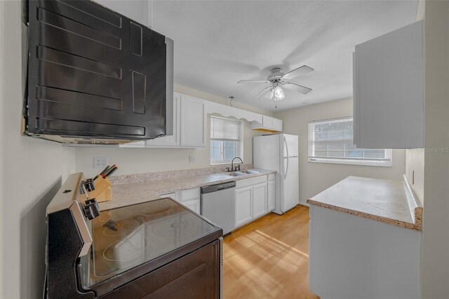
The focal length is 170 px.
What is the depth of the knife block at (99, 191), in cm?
137.0
